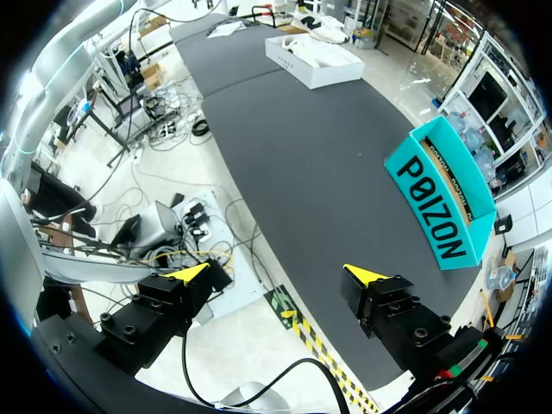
Q: what is distance of the spot at pixel <266, 207> to the camera
(Unit: cm)
A: 45.2 cm from the camera.
Q: Find the distance between the spot at pixel <178, 190> and the spot at pixel <212, 65>. (Unit: cm)
A: roughly 97.3 cm
Q: What's the camera depth reading for the spot at pixel <312, 242> (cm)?
A: Estimated at 42.1 cm.
